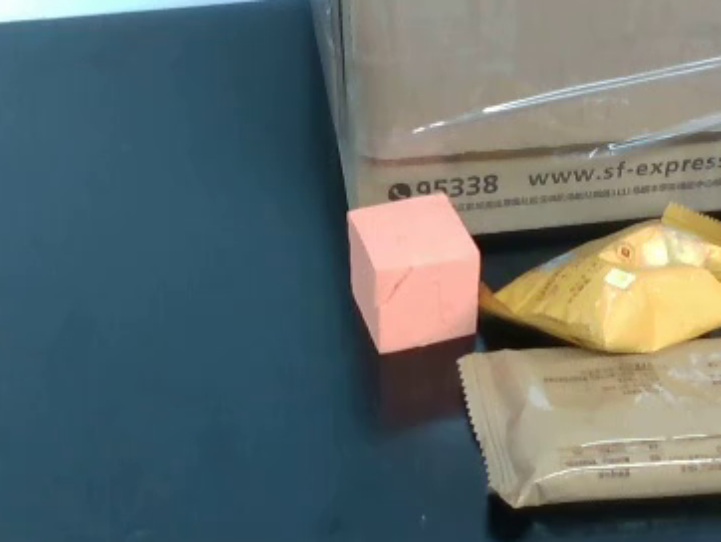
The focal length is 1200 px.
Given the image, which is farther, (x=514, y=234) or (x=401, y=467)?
(x=514, y=234)

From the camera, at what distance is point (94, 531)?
13.97 inches

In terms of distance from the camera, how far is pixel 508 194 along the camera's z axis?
440 millimetres

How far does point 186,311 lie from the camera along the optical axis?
432 mm

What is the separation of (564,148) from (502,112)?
0.095ft

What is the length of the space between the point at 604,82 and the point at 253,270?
14.3 centimetres

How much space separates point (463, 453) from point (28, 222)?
21.1 cm

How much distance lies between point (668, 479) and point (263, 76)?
0.292 m

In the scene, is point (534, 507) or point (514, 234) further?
point (514, 234)

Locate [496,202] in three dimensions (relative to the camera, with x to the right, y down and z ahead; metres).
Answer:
(0.050, -0.025, 0.442)

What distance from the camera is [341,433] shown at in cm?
38.1

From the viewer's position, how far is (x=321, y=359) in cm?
40.9

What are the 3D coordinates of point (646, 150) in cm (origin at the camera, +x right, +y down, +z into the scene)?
(10.2, -4.3, 43.1)

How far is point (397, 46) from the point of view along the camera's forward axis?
0.393 meters

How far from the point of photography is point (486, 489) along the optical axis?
0.360 metres

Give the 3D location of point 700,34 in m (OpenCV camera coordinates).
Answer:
(0.111, -0.077, 0.401)

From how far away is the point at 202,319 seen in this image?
42.8 centimetres

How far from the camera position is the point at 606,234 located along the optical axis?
18.05 inches

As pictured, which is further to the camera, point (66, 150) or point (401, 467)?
point (66, 150)

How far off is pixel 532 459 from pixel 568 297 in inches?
2.31

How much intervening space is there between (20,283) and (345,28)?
0.157 metres
